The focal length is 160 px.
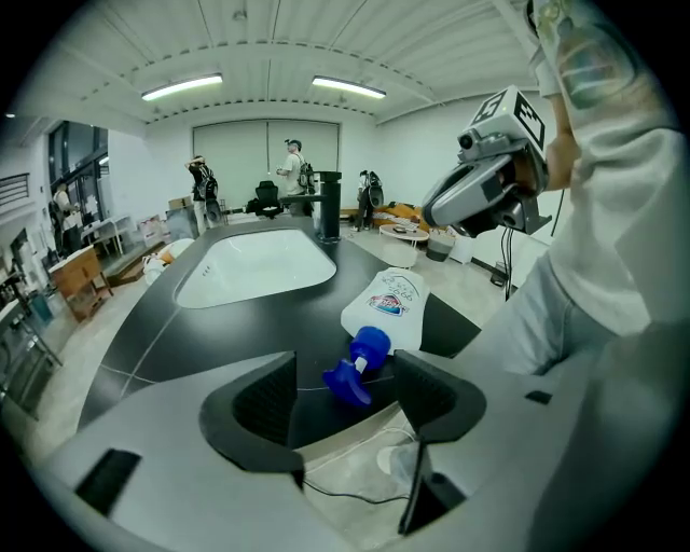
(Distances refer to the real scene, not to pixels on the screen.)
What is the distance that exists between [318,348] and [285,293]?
105 mm

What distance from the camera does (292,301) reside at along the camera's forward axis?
21.4cm

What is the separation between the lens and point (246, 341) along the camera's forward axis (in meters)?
0.15

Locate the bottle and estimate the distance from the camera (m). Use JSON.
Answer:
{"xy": [394, 307], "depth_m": 0.142}

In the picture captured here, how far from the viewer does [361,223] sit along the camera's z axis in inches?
143.34

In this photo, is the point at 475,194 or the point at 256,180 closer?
the point at 475,194

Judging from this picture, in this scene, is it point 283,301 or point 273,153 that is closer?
point 283,301

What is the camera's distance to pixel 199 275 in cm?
31.9

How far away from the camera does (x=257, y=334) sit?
0.528 ft

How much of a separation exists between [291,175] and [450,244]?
2.96 m

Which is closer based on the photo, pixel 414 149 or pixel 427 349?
pixel 427 349

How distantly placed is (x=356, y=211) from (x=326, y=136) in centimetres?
227.9

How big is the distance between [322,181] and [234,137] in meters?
4.54

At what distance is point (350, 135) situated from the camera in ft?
11.88

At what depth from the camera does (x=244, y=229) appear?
585mm

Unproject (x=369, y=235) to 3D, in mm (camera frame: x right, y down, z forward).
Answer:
(518, -834, 3428)

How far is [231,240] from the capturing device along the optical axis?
1.645ft

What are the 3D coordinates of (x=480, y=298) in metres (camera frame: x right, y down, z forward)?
(1.576, 0.279, 1.577)
